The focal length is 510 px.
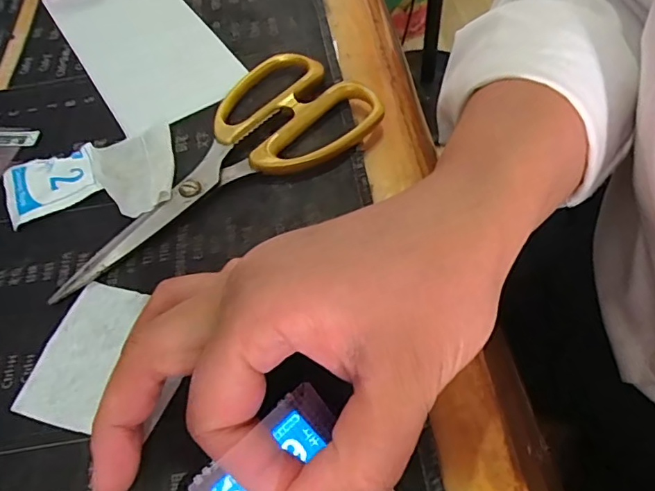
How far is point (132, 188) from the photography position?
0.859 ft

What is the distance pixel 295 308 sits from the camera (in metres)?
0.141

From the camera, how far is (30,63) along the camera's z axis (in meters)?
0.338

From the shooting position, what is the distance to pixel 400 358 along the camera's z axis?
14.3cm

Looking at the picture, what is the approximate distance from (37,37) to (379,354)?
0.347m

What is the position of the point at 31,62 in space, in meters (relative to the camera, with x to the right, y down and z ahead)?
(-0.194, -0.120, 0.337)

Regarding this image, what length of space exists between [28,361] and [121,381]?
0.069m

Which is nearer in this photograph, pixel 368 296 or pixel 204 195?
pixel 368 296

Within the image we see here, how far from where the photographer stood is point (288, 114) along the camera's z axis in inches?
11.14

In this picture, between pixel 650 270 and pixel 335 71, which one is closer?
pixel 650 270

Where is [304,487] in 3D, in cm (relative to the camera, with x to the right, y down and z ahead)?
(-0.6, 6.7, 14.2)

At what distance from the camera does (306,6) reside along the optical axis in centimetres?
35.2

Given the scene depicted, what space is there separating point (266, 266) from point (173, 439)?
89 millimetres

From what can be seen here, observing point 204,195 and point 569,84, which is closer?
point 569,84

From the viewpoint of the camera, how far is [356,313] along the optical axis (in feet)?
0.471

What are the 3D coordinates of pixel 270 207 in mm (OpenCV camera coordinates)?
(-28, -19, 254)

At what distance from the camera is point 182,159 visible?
0.894 feet

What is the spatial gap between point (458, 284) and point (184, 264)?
136 millimetres

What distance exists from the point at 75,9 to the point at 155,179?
0.189m

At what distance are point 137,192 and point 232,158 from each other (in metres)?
0.050

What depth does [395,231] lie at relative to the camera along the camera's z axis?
0.500ft

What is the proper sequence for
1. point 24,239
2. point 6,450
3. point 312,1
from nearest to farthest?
point 6,450, point 24,239, point 312,1

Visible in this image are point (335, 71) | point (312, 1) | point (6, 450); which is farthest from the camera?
point (312, 1)
